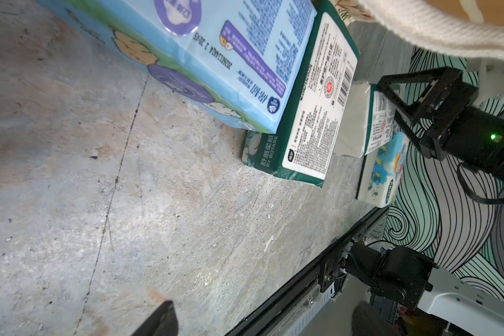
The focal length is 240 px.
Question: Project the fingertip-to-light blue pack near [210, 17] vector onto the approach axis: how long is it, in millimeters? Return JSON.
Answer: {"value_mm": 81}

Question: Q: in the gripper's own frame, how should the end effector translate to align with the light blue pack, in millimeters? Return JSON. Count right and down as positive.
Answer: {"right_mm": -27, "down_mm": -98}

